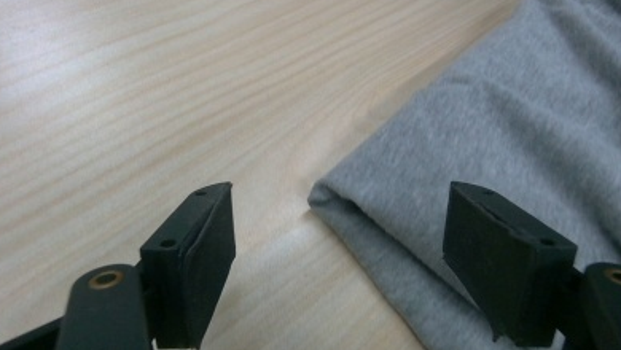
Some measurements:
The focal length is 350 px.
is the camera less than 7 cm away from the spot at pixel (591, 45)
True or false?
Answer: false
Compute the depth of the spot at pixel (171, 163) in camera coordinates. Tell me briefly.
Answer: Looks like 14.3 cm.
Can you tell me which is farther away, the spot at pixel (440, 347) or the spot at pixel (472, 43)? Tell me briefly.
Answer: The spot at pixel (472, 43) sits farther back.
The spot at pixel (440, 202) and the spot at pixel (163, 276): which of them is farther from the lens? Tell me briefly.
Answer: the spot at pixel (440, 202)
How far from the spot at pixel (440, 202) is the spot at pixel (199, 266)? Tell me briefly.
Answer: They're about 8.5 cm apart.
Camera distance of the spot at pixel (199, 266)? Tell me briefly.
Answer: Roughly 6.8 cm from the viewpoint.
